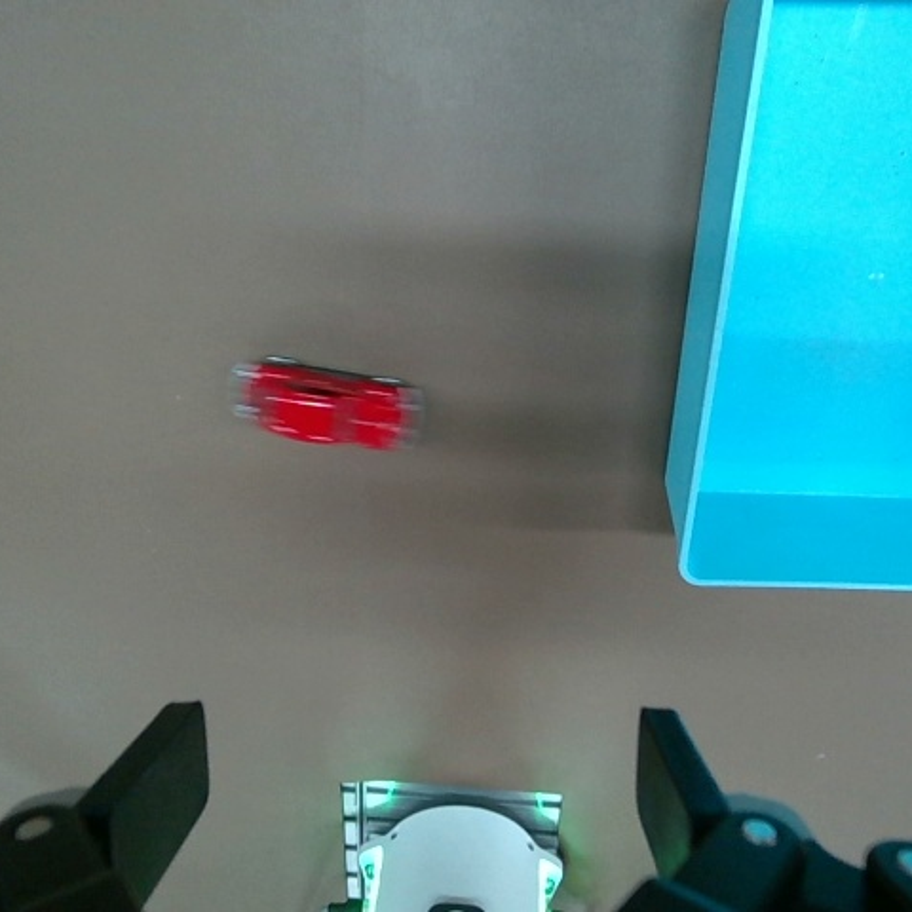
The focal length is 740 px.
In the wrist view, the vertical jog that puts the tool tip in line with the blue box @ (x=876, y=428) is 42 mm up.
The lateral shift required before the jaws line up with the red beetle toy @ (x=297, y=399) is 102 mm to the left.
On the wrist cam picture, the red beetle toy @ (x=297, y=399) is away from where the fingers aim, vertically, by 61 mm up.
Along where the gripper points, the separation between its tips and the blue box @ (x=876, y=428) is 331 mm.
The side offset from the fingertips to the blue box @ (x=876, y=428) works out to 282 mm to the right.
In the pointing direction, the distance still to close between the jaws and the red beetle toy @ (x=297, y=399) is 318 mm.
